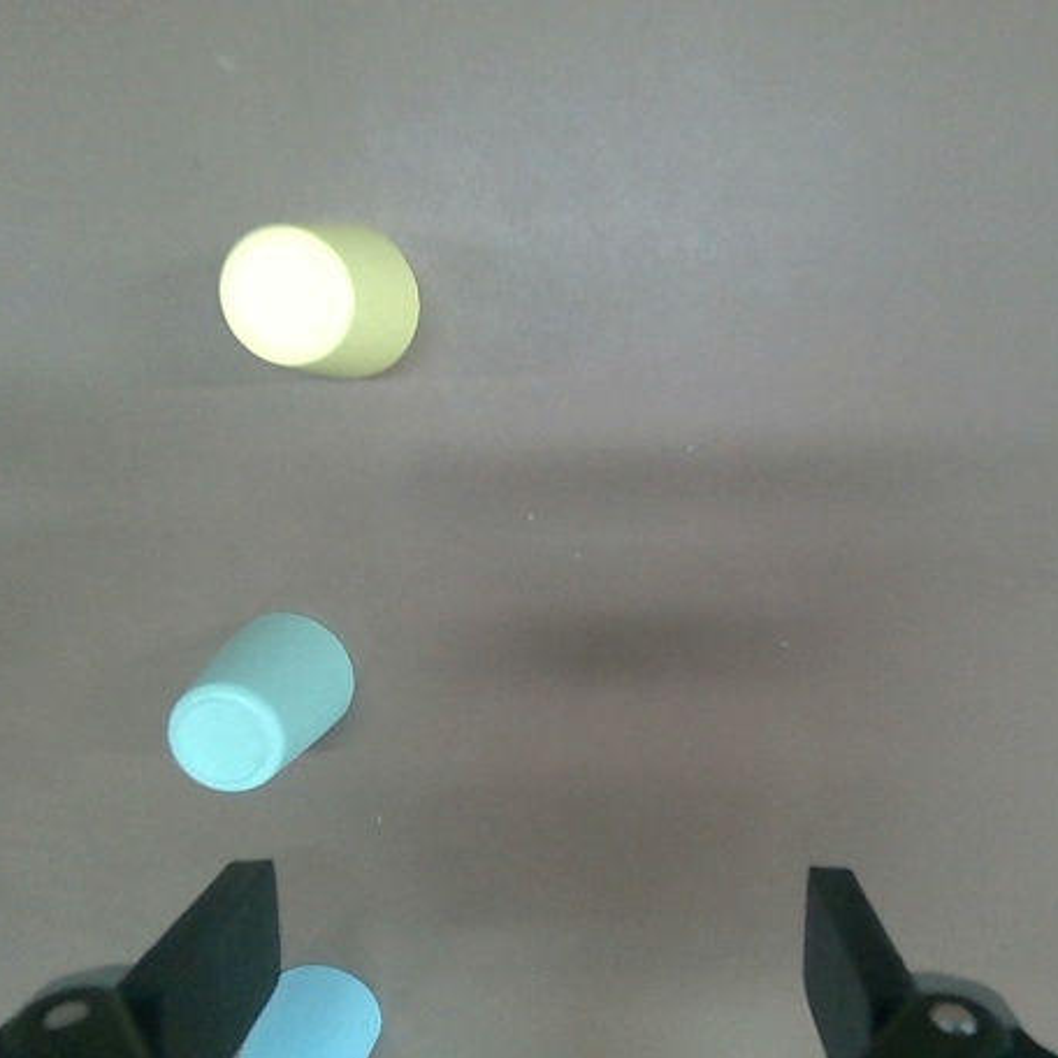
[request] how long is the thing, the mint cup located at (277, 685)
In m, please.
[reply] ~0.10 m.
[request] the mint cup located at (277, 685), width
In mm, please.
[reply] ~64 mm.
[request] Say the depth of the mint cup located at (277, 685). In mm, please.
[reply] ~432 mm.
